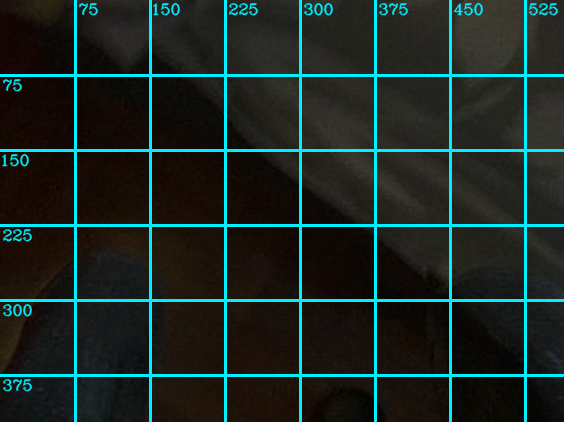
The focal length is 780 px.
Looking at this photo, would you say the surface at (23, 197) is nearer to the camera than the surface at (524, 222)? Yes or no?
no
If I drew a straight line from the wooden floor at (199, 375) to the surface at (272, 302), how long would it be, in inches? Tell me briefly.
Estimated: 3.5 inches.
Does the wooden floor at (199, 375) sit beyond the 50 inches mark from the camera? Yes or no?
no
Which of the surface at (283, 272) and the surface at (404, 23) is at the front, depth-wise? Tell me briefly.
The surface at (404, 23) is nearer the lens.
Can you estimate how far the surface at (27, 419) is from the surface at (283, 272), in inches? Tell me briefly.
That's roughly 23.8 inches.
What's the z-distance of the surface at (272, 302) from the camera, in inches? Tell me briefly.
The depth is 26.1 inches.
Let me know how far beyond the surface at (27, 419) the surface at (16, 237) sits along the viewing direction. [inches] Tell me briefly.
The surface at (16, 237) is 23.3 inches farther back.
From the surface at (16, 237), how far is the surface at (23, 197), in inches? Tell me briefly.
Around 1.4 inches.
